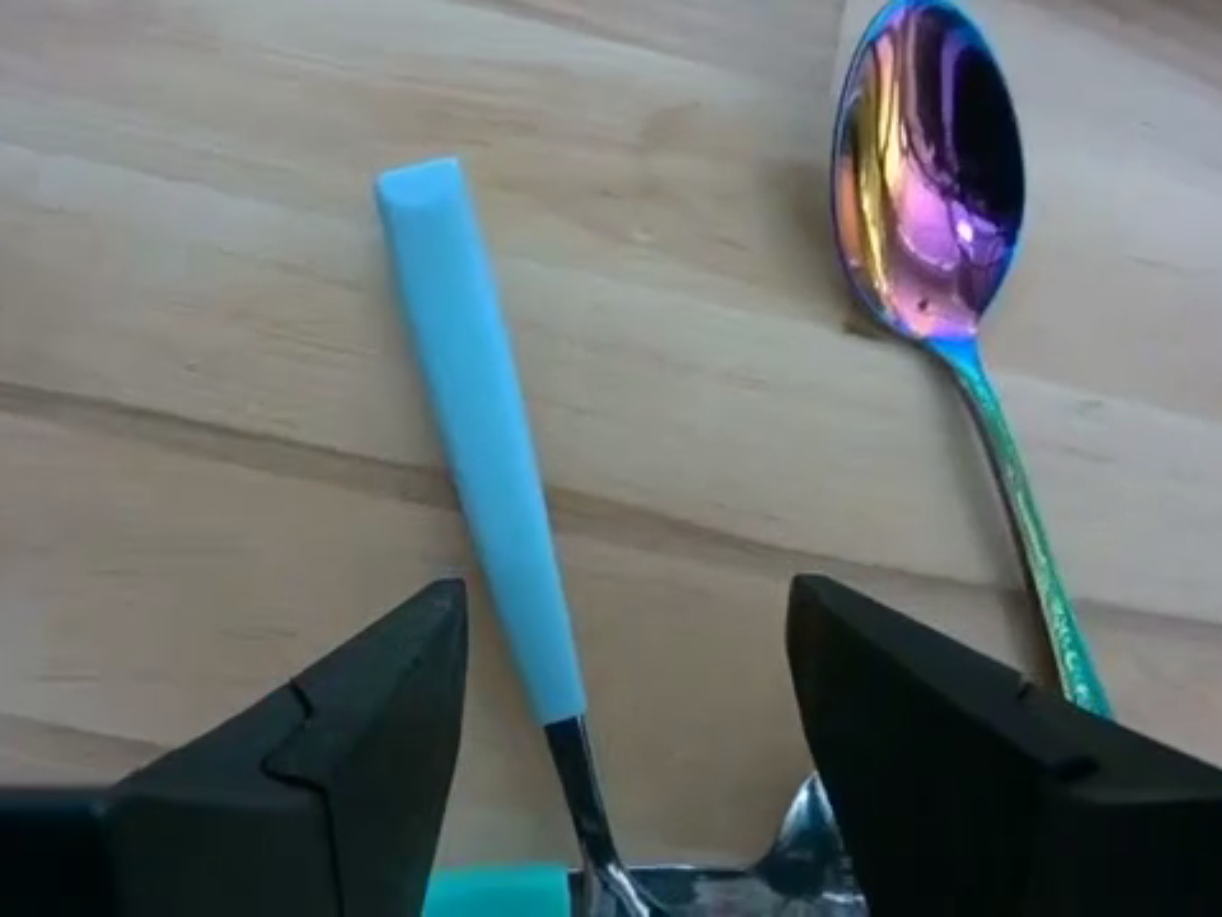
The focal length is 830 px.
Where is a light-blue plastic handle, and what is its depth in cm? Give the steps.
Pixel: (431, 227)
Endpoints: (413, 167), (562, 718)
Apparent size = √((562 − 413)² + (718 − 167)²) = 571 px
Real size ≈ 8.7 cm
Depth = focal length × real size ÷ apparent size = 830 × 8.7 ÷ 571 = 12.6 cm
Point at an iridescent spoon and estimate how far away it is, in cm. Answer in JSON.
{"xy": [930, 143], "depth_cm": 13.0}
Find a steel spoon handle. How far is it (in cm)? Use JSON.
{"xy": [1070, 648], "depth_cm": 13.6}
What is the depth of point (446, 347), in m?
0.12
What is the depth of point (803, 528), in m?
0.14
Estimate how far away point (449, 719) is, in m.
0.09
